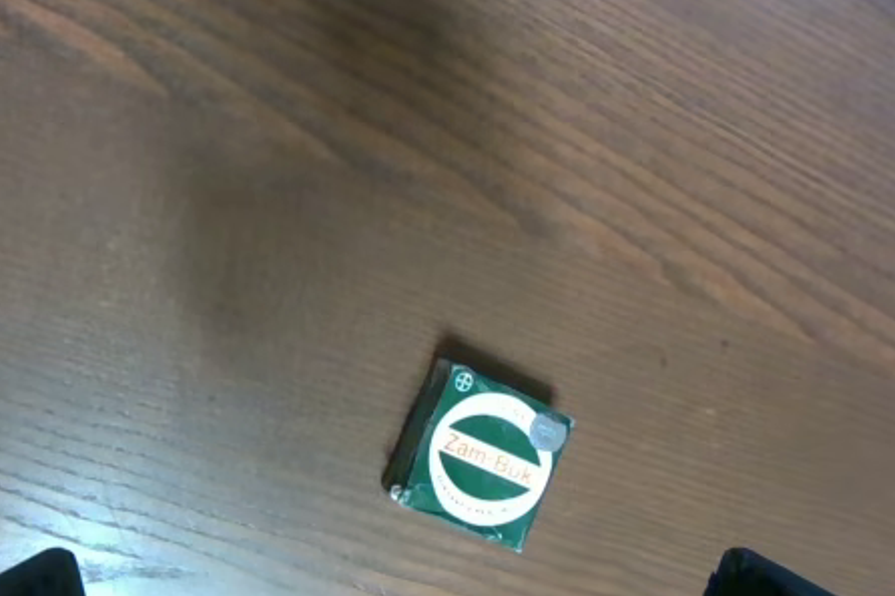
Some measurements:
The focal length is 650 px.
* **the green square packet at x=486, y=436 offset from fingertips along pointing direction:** 15.7 centimeters.
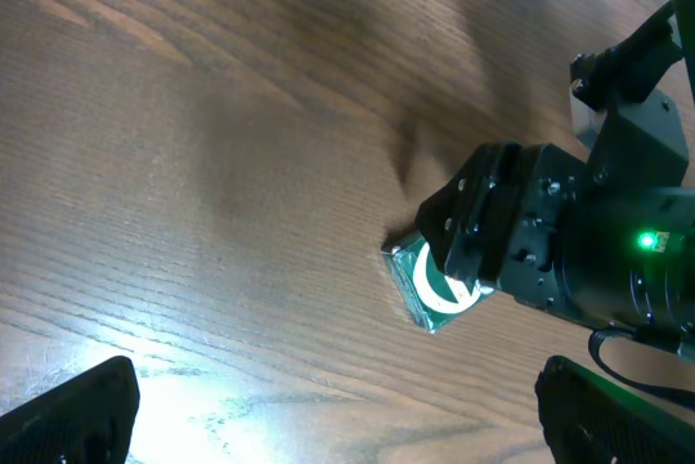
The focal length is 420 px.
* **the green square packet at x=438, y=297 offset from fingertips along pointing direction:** 16.2 centimeters.
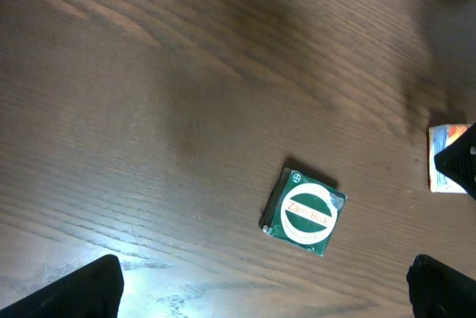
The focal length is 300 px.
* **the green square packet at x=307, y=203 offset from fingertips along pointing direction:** 15.7 centimeters.
